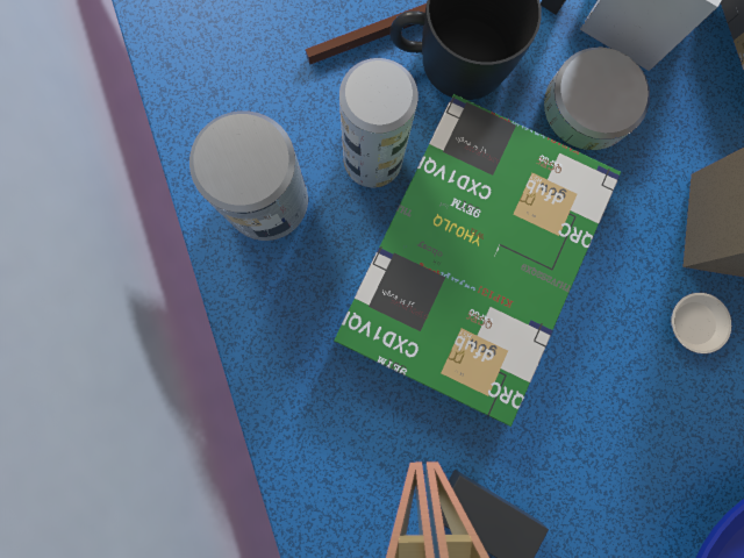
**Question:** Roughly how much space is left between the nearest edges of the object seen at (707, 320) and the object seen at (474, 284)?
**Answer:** about 98 mm

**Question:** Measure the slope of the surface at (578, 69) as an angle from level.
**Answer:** about 0°

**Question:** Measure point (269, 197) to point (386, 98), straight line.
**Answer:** about 104 mm

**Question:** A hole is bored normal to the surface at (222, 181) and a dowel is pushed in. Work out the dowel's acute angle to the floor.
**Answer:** about 90°

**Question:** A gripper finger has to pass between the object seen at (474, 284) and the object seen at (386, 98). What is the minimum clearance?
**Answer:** about 15 mm

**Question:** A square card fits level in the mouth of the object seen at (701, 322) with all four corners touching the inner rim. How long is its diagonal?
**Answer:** about 49 mm

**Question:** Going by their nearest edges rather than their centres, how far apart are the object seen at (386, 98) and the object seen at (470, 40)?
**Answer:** about 59 mm

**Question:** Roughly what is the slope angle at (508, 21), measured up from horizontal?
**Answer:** about 84°

